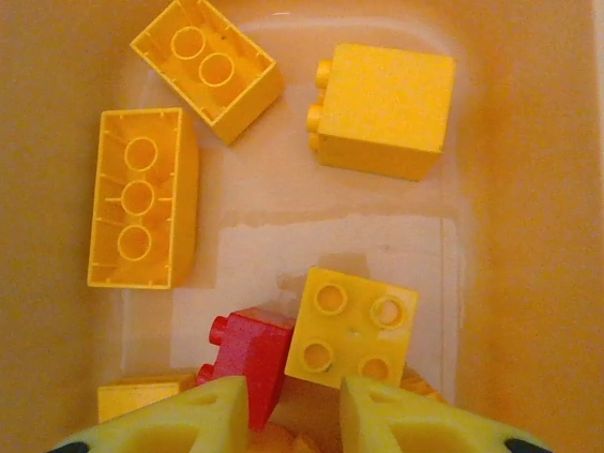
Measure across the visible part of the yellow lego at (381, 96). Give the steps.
Physical size ≈ 4.1 cm
Opposite edges: (368, 171), (389, 50)
Apparent size = √((389 - 368)² + (171 - 50)²) = 123 px
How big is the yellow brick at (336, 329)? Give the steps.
Physical size ≈ 3.1 cm
Opposite edges: (297, 320), (407, 346)
Apparent size = √((407 - 297)² + (346 - 320)²) = 113 px
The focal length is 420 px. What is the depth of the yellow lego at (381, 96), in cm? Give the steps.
Depth = focal length · physical size / apparent size = 420 · 4.1 / 123 = 14.0 cm
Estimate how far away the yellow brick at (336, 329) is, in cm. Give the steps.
Depth = focal length · physical size / apparent size = 420 · 3.1 / 113 = 11.5 cm
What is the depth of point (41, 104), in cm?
13.3
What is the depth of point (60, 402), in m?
0.14
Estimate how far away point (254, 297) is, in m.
0.16
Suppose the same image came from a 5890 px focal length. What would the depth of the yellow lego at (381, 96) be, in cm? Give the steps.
Depth = focal length · physical size / apparent size = 5890 · 4.1 / 123 = 196.3 cm
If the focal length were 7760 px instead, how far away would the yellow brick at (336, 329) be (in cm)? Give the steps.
Depth = focal length · physical size / apparent size = 7760 · 3.1 / 113 = 212.9 cm
